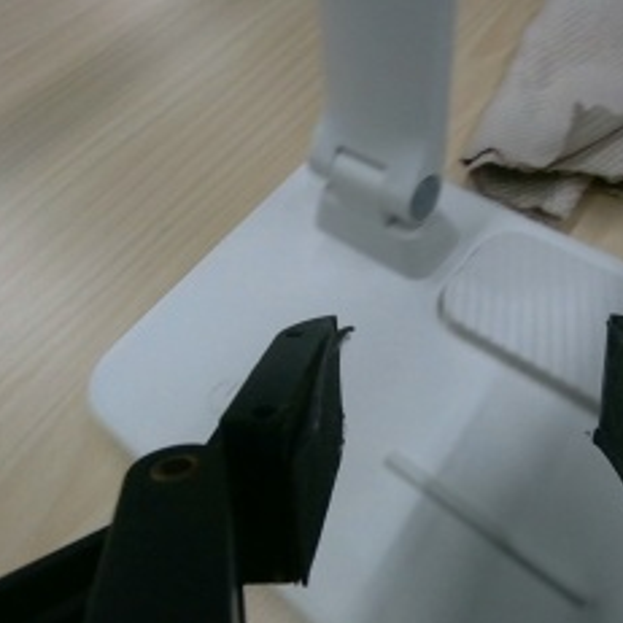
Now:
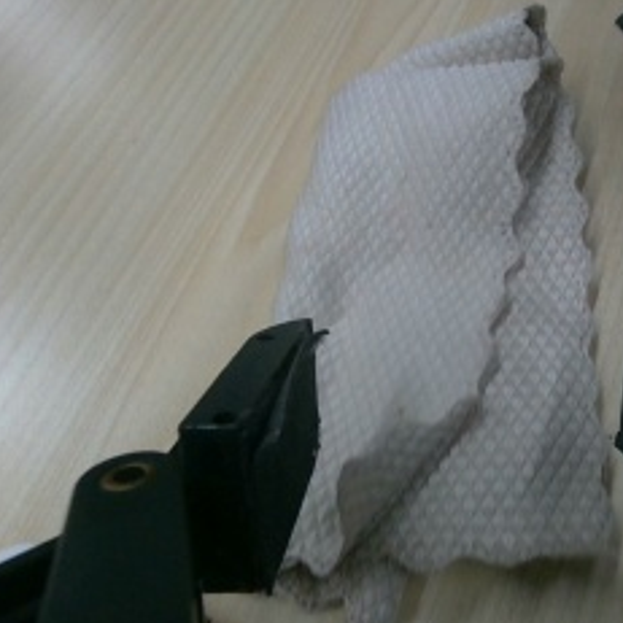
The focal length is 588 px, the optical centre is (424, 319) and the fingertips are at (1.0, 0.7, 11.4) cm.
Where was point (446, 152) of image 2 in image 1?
out of view
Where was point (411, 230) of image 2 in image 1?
[603, 46]
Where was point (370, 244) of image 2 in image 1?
[573, 50]
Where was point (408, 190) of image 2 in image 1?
[604, 25]
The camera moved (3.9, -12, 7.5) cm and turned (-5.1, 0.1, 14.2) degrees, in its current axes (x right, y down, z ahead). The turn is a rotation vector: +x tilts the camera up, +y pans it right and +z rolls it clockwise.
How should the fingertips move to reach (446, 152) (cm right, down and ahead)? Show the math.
Same point in image 1: out of view, so can't triangulate
Depth by eye ≈ 14.1 cm
Right of the camera = (x - centre x) · depth / focal length = (446 - 424) · 14.1 / 588 = 0.5 cm
Down from the camera = (y - centre y) · depth / focal length = (152 - 319) · 14.1 / 588 = -4.0 cm
Offset = (right, down, depth) - fingertips = (0.5, -4.0, 14.1) - (1.0, 0.7, 11.4) = (-0.5, -4.7, 2.7) cm
If I closed now, would that point be between the fingertips? no
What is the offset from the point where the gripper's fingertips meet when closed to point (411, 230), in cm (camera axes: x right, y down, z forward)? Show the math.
Same point in image 1: (603, 46)
Lens distortion: small
Without the rotation = (603, 46) rotated by (5.1, -0.1, -14.2) degrees = (528, -58)
Disparity in y = -58 - 230 = -288 px
Pixels from centre = -58 - 319 = -377 px
Depth = (focal length · move down - pixels from centre · move ahead) / disparity = (588 · (-12) - (-377) · 7.5) / (-288) = (-7056 - (-2827.5)) / (-288) = -4228.5 / (-288) = 14.7 cm
Right of the camera = (x - centre x) · depth / focal length = (411 - 424) · 14.7 / 588 = -0.3 cm
Down from the camera = (y - centre y) · depth / focal length = (230 - 319) · 14.7 / 588 = -2.2 cm
Offset = (right, down, depth) - fingertips = (-0.3, -2.2, 14.7) - (1.0, 0.7, 11.4) = (-1.3, -2.9, 3.3) cm
If I closed now, would that point be between the fingertips? no
